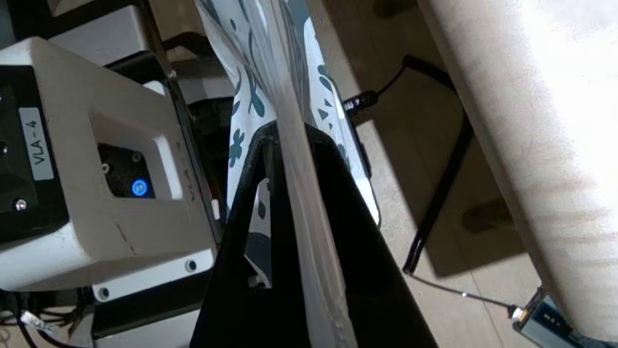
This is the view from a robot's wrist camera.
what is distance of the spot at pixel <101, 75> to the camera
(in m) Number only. 0.343
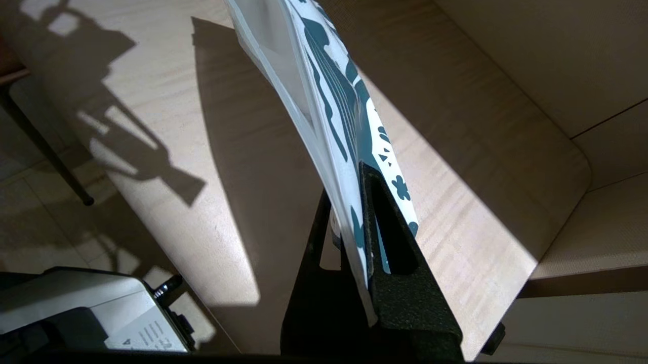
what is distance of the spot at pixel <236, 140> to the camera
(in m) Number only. 0.236
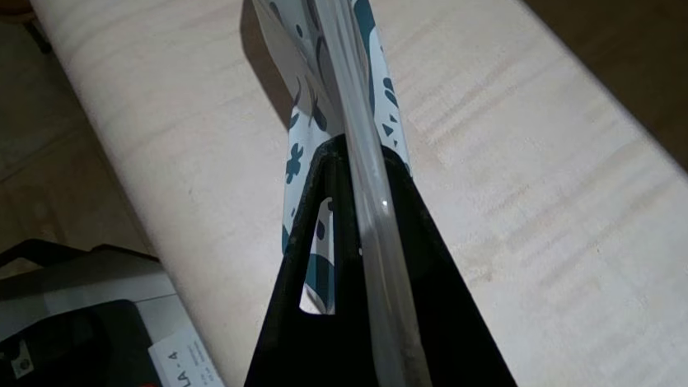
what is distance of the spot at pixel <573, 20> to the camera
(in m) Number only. 0.252
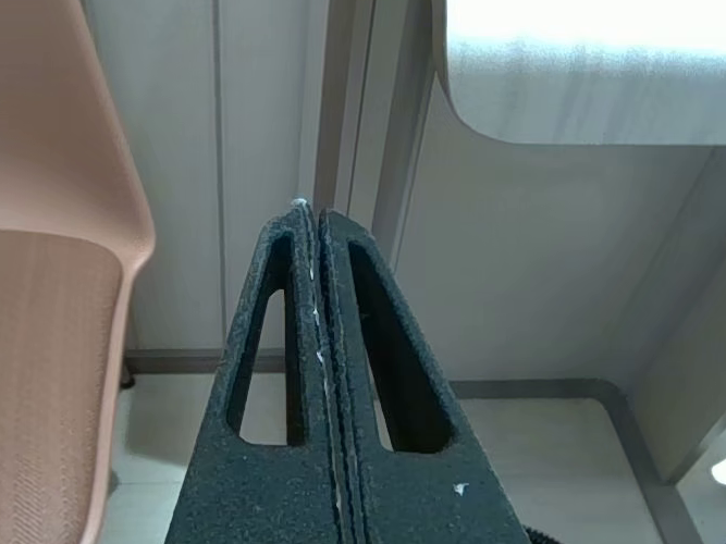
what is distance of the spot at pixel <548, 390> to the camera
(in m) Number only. 1.218
